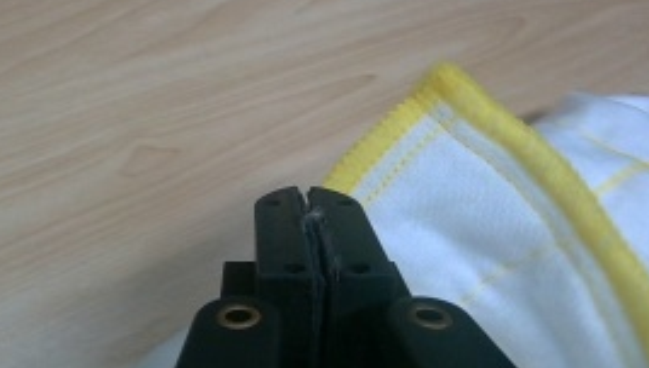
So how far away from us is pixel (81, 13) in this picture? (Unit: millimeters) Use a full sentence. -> From the viewpoint of this photo, pixel (81, 13) is 210 millimeters away.
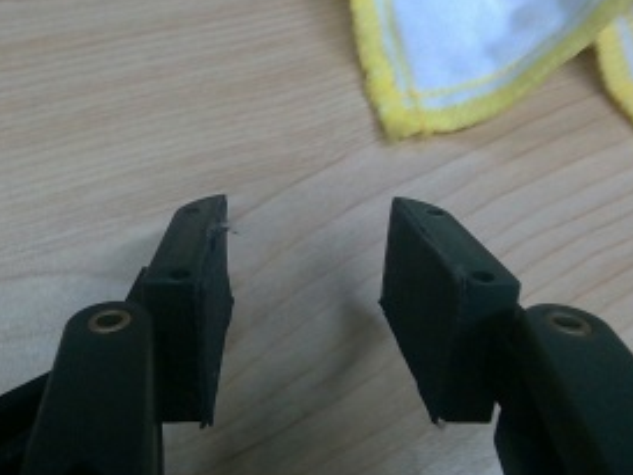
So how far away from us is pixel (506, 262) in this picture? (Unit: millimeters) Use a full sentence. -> From the viewpoint of this photo, pixel (506, 262) is 127 millimeters away.
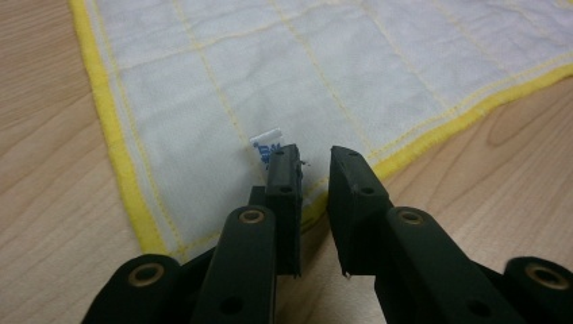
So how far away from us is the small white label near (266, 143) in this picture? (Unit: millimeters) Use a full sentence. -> From the viewpoint of this photo, the small white label near (266, 143) is 121 millimeters away.
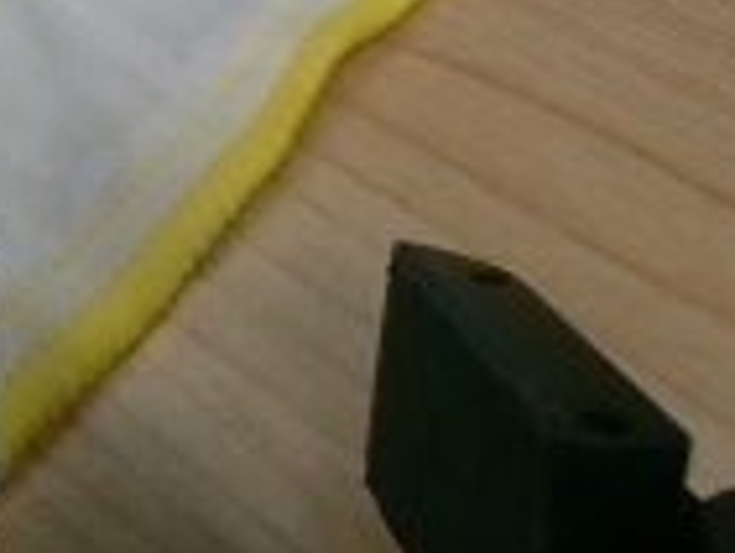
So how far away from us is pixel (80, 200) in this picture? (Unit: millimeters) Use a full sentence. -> From the viewpoint of this photo, pixel (80, 200) is 129 millimeters away.
